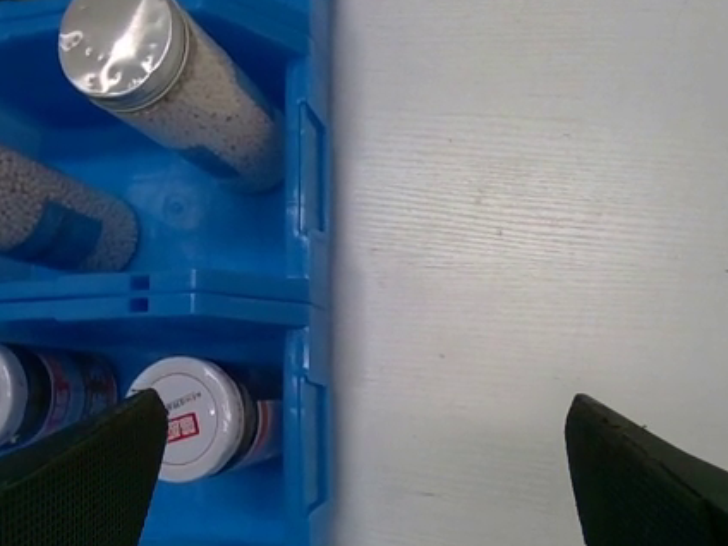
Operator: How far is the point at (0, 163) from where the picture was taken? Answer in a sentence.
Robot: In camera coordinates, the point at (0, 163) has a depth of 35.2 cm.
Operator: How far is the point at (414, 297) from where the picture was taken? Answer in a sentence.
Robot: In camera coordinates, the point at (414, 297) has a depth of 40.4 cm.
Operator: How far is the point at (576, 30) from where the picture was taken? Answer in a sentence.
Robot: In camera coordinates, the point at (576, 30) has a depth of 40.6 cm.
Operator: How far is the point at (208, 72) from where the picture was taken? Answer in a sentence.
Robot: In camera coordinates, the point at (208, 72) has a depth of 32.8 cm.
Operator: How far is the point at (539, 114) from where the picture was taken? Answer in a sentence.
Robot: In camera coordinates, the point at (539, 114) has a depth of 40.3 cm.
